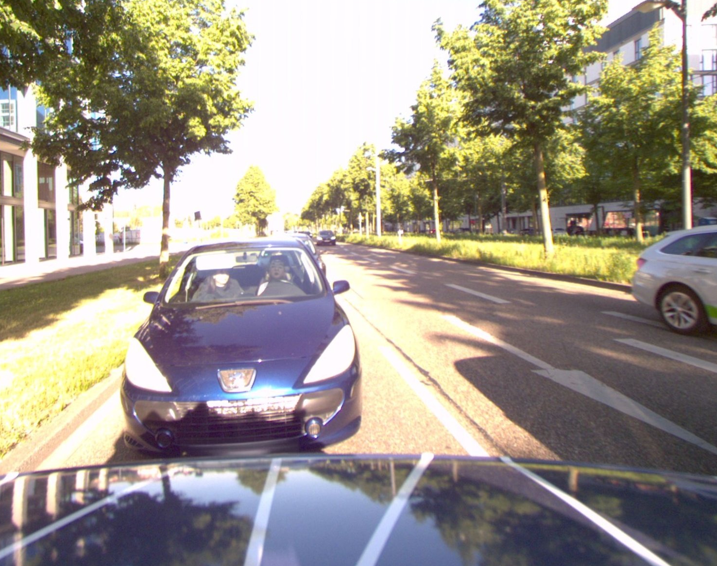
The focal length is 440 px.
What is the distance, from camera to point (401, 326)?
7790mm

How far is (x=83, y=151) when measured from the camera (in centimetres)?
1152

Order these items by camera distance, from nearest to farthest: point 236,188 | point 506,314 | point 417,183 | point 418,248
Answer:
point 506,314, point 418,248, point 236,188, point 417,183

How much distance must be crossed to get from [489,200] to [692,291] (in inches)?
2419

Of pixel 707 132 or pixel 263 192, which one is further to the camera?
pixel 263 192

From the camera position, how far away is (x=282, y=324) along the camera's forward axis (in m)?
3.41

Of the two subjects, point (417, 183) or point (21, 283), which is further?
point (417, 183)

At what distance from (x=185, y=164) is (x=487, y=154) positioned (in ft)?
117

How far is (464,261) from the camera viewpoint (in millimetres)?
19088

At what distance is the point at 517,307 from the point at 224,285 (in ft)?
23.0

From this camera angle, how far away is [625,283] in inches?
294

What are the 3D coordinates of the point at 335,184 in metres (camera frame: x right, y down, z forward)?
(-3.03, -11.87, 52.61)

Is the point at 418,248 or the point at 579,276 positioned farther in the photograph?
the point at 418,248

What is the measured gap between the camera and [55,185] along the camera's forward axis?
27986 millimetres

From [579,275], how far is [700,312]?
647 centimetres

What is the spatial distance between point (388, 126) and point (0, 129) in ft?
67.6

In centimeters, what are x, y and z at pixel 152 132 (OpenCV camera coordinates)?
(-558, -404, 1080)

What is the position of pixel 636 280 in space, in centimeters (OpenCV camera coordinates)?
(390, -10, 730)

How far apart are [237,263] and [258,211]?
51276 mm

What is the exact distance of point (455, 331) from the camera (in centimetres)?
757

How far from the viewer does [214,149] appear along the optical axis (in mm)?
14809

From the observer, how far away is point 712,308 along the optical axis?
6.23 metres

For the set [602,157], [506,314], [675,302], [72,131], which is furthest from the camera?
[602,157]
